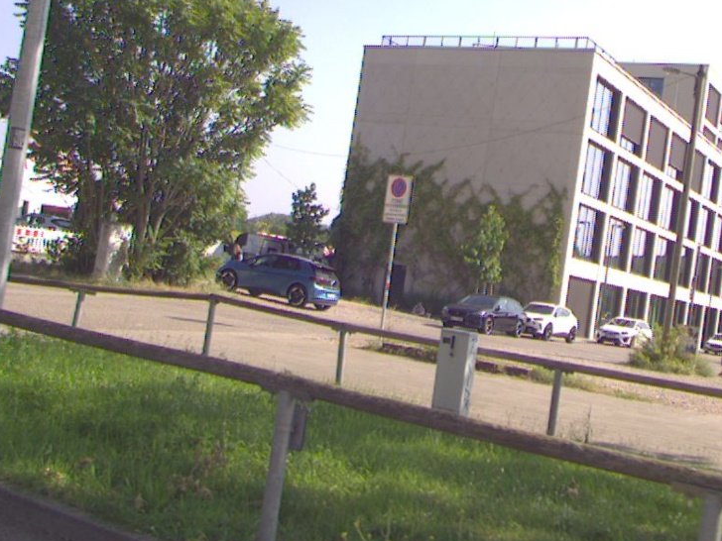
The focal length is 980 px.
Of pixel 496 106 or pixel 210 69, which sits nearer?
pixel 210 69

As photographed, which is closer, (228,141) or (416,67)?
(228,141)

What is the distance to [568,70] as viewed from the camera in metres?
50.3

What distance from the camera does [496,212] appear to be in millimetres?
45875

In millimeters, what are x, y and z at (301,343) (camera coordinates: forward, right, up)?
(17029, -1001, -1205)

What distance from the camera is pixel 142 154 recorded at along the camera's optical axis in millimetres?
27126

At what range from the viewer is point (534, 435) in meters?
9.00

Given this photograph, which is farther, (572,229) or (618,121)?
(618,121)

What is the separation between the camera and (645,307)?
2422 inches

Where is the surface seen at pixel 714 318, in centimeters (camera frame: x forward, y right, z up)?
(7722, 2856, -375)

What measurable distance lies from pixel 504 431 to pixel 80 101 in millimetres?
21217

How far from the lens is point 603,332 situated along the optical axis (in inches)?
1903

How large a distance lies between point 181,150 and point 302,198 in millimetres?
26731

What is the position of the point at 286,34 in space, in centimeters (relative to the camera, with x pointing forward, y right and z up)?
(2641, -200, 613)

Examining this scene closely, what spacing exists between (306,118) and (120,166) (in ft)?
16.6

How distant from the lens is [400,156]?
183ft

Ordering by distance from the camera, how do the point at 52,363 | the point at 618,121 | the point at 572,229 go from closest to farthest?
the point at 52,363, the point at 572,229, the point at 618,121

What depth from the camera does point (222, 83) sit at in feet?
81.5

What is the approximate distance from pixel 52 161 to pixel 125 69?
5.18m

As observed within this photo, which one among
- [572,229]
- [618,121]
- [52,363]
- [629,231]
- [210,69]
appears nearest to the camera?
[52,363]

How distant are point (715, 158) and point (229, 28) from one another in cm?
5458

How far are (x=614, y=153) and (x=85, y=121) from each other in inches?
1401

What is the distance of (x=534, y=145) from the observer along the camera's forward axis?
2011 inches
